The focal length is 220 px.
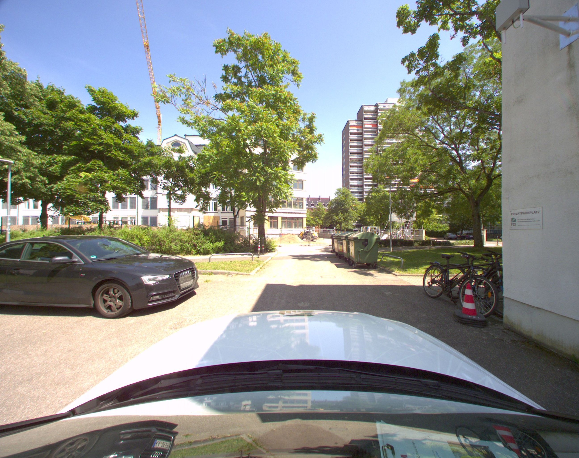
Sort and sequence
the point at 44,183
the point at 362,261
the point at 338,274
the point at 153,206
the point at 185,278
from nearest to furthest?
the point at 185,278, the point at 338,274, the point at 362,261, the point at 44,183, the point at 153,206

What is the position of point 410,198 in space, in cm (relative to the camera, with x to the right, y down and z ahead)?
(965, -239, 1782)

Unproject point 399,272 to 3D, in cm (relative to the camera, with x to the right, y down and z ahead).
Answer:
(359, 149, 733)

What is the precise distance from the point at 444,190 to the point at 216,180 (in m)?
15.7

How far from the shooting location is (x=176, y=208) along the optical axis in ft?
143

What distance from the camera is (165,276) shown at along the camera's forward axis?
4065 millimetres

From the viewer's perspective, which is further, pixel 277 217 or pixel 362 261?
pixel 277 217

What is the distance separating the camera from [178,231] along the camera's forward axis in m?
13.6

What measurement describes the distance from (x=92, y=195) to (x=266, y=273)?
11.4m

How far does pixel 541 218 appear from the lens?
280cm

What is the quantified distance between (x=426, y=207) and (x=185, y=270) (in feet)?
80.8

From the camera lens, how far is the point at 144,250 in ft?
17.4

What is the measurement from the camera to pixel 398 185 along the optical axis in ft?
69.8

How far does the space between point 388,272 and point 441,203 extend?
53.0ft

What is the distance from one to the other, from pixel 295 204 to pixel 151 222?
3195 centimetres

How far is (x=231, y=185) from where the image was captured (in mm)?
13489

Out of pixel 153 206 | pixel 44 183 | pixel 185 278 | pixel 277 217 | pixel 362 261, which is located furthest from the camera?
pixel 153 206

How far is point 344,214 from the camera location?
55.0 metres

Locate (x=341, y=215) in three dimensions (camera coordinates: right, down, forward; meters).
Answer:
(11.91, -3.01, 54.01)

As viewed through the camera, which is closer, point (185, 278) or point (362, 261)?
point (185, 278)

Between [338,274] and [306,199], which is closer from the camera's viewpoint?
[338,274]

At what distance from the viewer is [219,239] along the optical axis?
1381cm

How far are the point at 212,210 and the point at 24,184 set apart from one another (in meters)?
36.1
